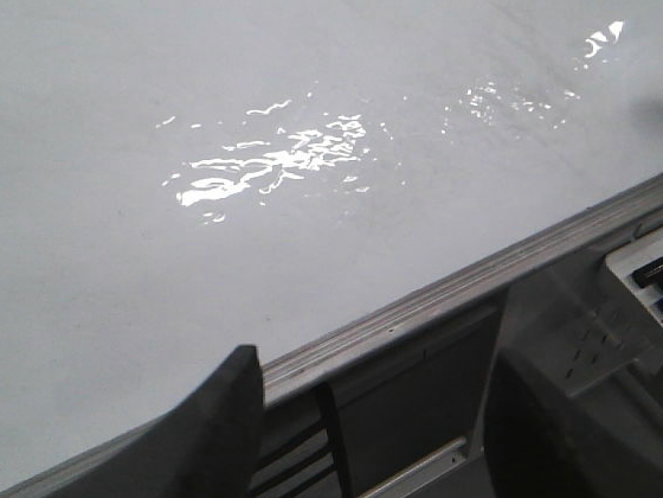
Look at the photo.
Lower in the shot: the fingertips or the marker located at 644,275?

the fingertips

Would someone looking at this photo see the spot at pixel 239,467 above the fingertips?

no

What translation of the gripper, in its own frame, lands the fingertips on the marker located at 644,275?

9.2 in to the right, 5.8 in down and 13.9 in forward

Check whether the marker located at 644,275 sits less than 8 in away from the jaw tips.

no

